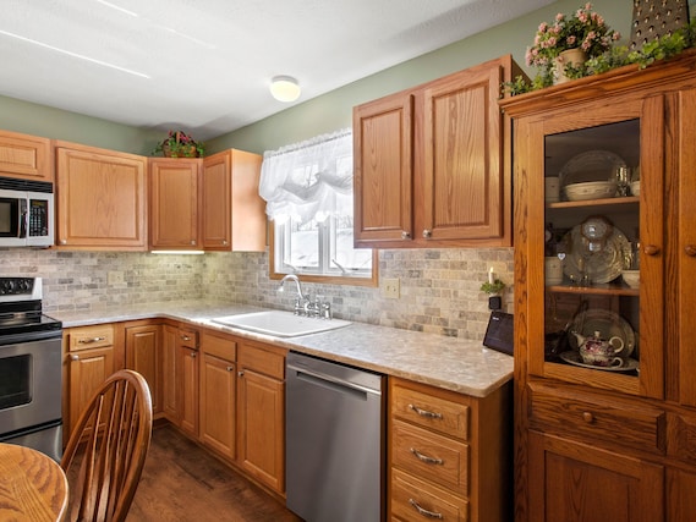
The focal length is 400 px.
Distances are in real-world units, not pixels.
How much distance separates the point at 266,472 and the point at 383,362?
3.47 feet

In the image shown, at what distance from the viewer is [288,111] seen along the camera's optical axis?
9.97 feet

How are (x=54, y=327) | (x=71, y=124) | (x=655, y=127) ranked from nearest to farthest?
1. (x=655, y=127)
2. (x=54, y=327)
3. (x=71, y=124)

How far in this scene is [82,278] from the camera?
3186 millimetres

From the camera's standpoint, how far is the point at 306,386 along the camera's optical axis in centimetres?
189

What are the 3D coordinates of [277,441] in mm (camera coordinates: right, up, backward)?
(-365, -937, -2075)

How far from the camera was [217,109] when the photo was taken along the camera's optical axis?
10.1 feet

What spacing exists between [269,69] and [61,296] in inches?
91.1

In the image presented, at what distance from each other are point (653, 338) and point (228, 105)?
2910 millimetres

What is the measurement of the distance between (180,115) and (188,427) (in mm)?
2344

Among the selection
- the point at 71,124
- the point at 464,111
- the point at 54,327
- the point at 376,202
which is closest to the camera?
the point at 464,111

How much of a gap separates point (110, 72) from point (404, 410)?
256 centimetres

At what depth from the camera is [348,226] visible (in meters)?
2.69

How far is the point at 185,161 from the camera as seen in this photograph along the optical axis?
10.7 ft

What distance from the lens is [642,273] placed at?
121 cm

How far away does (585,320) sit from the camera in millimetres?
1398

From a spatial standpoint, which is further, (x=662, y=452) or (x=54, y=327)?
(x=54, y=327)

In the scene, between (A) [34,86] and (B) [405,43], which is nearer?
(B) [405,43]

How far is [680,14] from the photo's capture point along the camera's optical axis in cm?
116

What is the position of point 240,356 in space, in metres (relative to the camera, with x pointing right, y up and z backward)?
(-0.61, -0.55, -2.31)

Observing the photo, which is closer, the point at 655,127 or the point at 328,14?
the point at 655,127

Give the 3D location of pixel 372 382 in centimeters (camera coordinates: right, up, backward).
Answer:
(10, -49, -162)

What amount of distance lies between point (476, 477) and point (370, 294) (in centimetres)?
130
